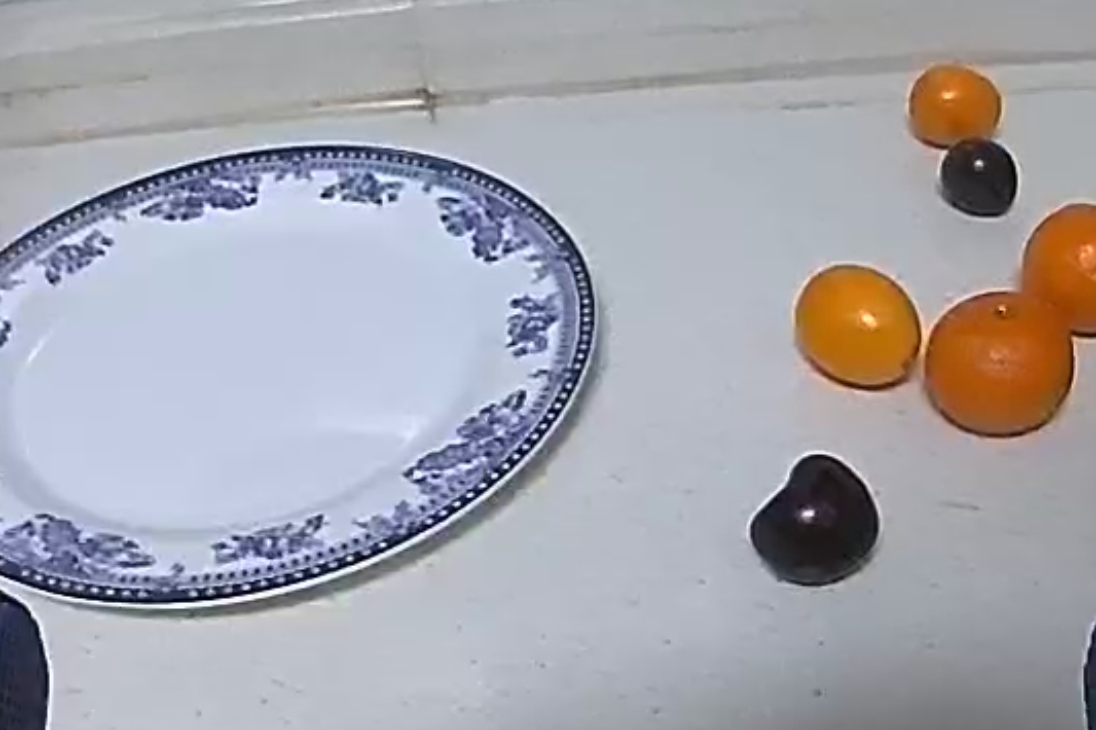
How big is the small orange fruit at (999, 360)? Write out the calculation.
Physical size ≈ 3.8 cm
Edges: (999, 293), (999, 434)
Size in pixels = 434 − 293 = 141 px
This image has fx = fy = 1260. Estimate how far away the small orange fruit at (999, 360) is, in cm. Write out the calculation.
Depth = focal length × physical size / size in pixels = 1260 × 3.8 / 141 = 34.0 cm
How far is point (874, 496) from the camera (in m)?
0.32
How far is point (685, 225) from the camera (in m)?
0.43
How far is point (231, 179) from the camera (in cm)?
45.4
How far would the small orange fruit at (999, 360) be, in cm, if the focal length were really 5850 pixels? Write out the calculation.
Depth = focal length × physical size / size in pixels = 5850 × 3.8 / 141 = 157.7 cm
